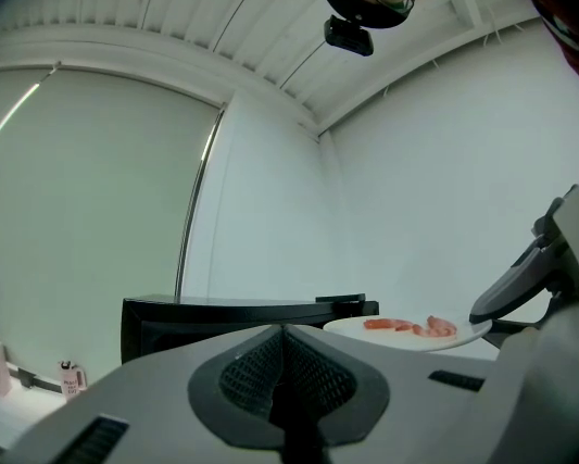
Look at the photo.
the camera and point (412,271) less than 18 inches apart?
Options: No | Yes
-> No
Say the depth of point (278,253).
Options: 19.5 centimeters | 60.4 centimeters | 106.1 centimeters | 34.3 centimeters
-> 106.1 centimeters
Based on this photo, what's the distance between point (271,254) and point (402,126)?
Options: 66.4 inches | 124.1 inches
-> 66.4 inches
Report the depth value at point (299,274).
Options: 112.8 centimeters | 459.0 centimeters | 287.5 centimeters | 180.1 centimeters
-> 112.8 centimeters
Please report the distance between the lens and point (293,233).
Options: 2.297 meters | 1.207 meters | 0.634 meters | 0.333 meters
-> 1.207 meters
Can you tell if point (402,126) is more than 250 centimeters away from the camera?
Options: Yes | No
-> No
